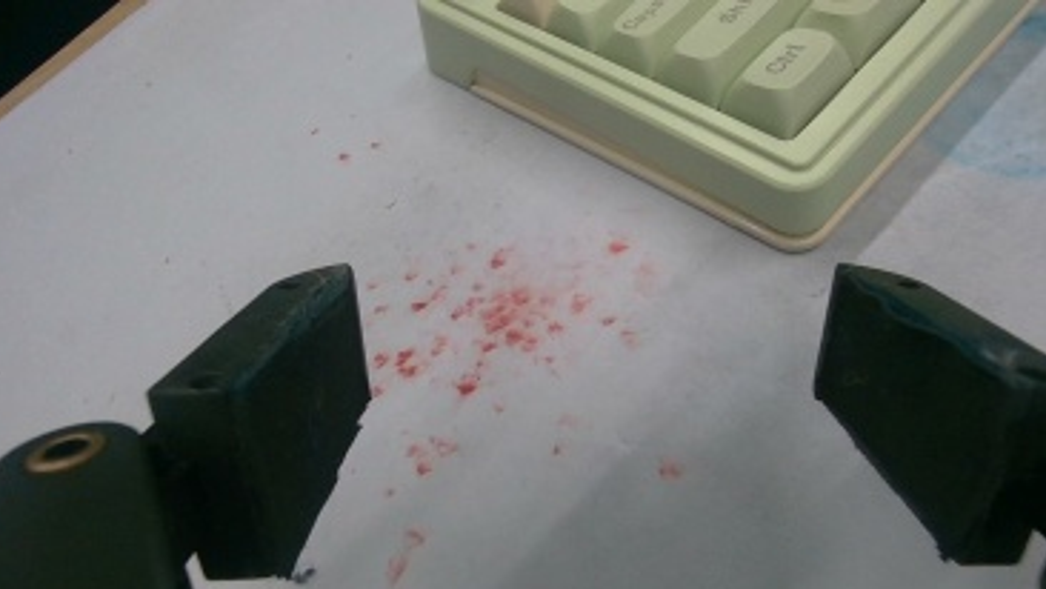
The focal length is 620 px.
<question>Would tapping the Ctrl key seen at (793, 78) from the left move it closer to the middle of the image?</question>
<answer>no</answer>
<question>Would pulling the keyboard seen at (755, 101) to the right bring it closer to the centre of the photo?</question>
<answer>no</answer>
